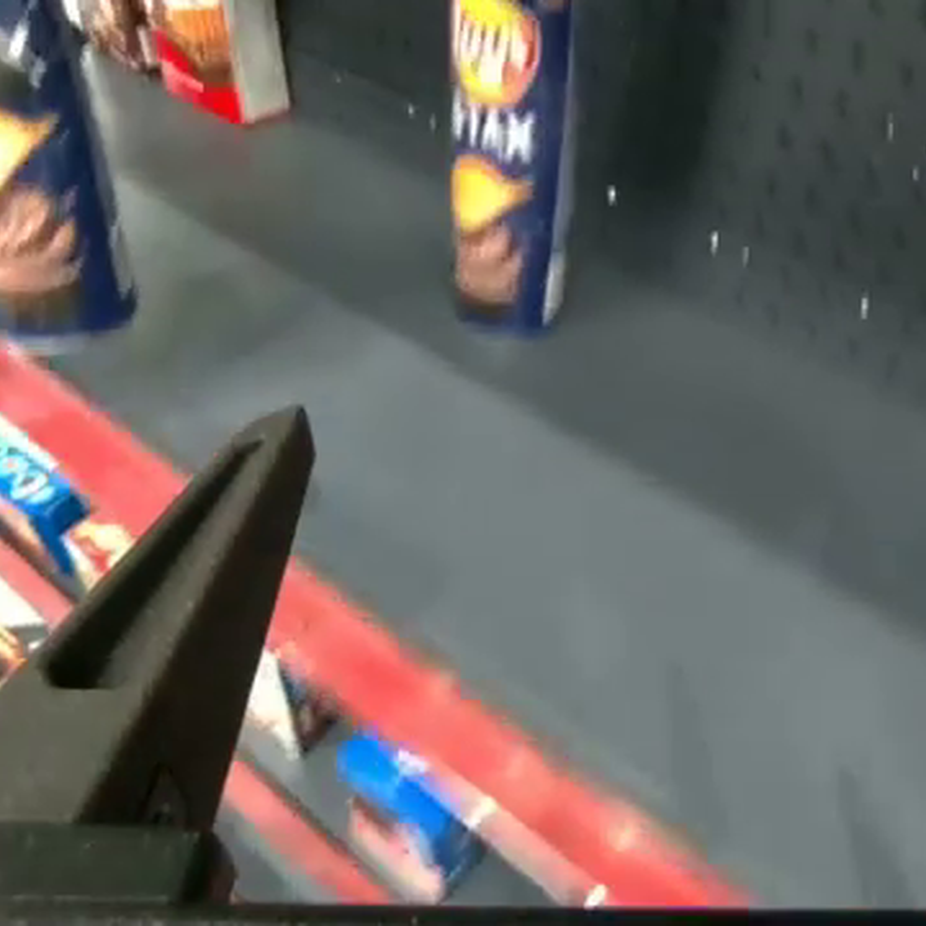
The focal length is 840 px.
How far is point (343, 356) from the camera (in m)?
0.43
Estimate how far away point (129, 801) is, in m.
0.07
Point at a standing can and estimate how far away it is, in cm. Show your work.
Position in the image: (508, 155)
Edges: (451, 167), (572, 168)
Size in pixels = sqrt((572 - 451)^2 + (168 - 167)^2) = 121 px
Real size: about 6.0 cm
Depth = focal length * real size / size in pixels = 840 * 6.0 / 121 = 41.7 cm
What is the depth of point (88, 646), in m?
0.08
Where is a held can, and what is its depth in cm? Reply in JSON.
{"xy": [19, 178], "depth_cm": 31.4}
